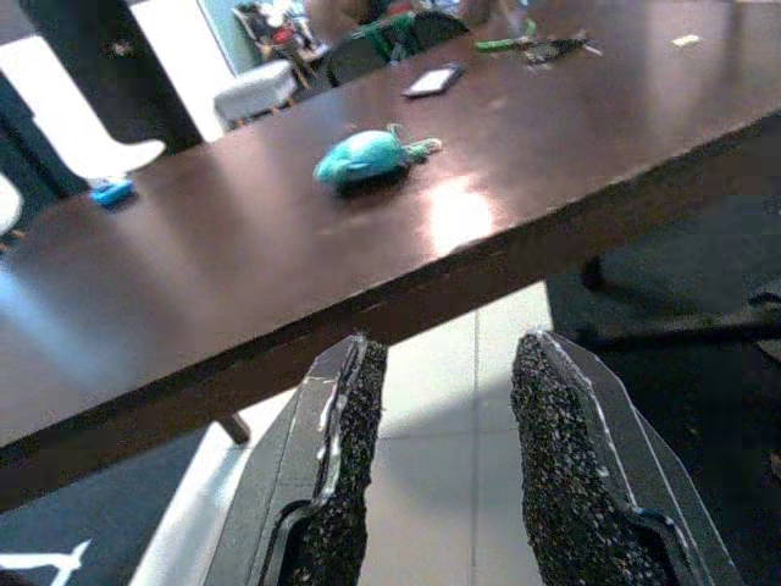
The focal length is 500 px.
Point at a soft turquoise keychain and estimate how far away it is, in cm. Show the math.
Position in the image: (370, 153)
Edges: (370, 130), (381, 174)
Size in pixels = √((381 - 370)² + (174 - 130)²) = 45 px
True size ≈ 4.6 cm
Depth = focal length × true size / size in pixels = 500 × 4.6 / 45 = 51.1 cm
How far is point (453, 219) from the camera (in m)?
0.374
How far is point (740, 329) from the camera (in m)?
1.015
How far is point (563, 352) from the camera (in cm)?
9.3
